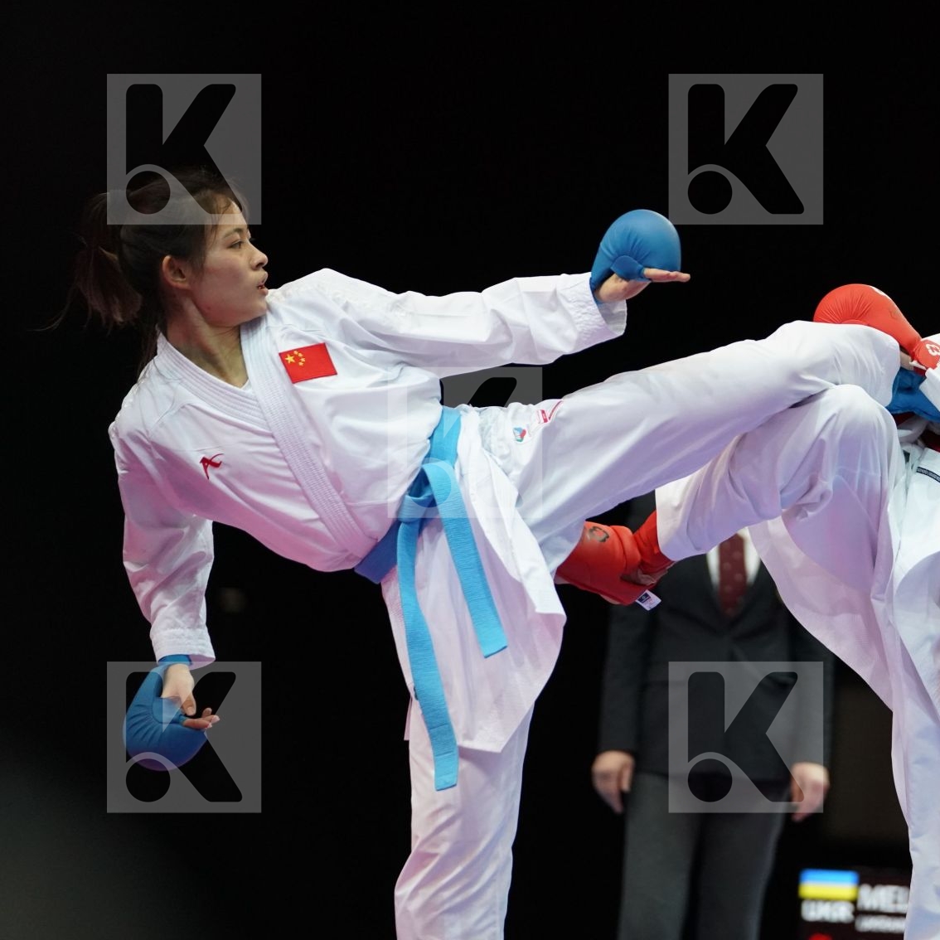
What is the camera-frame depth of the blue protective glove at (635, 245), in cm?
930.0
